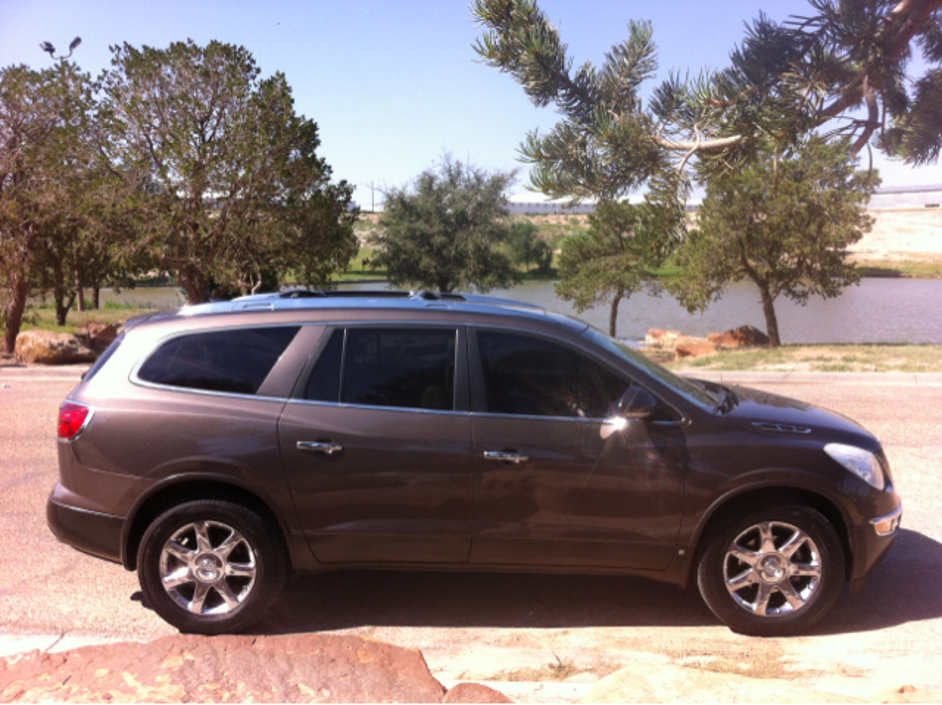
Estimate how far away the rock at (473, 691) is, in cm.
352.1
